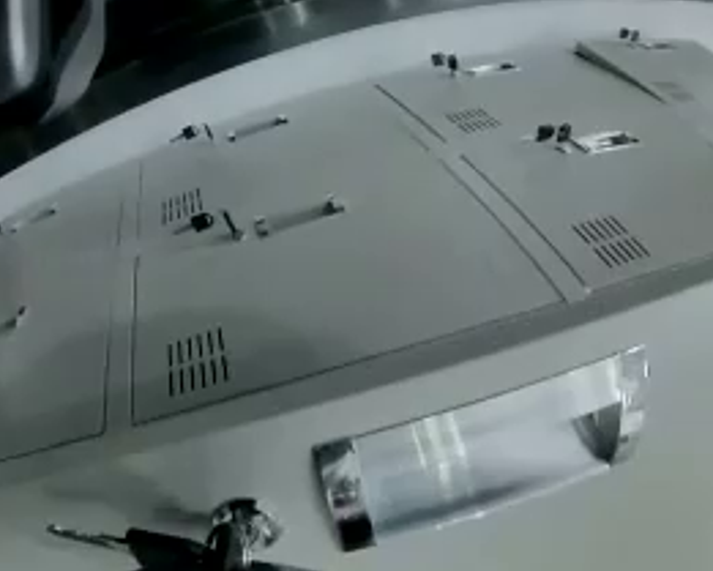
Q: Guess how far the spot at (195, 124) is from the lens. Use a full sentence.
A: The distance between the camera and the spot at (195, 124) comes out to 70.6 cm.
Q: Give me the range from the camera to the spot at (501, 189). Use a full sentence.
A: Measured from the camera, the spot at (501, 189) is 51.2 cm away.
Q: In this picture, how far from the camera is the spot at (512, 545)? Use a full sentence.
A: The photo places the spot at (512, 545) at a depth of 25.7 cm.
